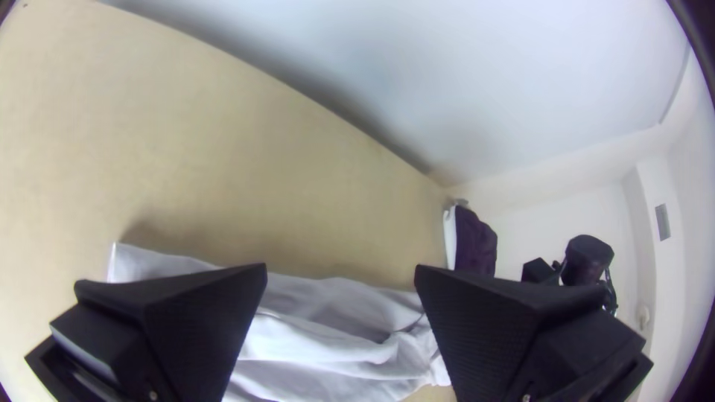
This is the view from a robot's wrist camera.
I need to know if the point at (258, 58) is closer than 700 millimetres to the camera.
Yes.
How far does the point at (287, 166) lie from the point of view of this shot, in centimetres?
27.0 centimetres.
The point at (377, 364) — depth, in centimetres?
25.1 centimetres.
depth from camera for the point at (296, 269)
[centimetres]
24.6 centimetres.
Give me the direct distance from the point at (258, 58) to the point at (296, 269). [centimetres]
44.3 centimetres.
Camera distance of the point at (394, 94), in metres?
0.580 metres.
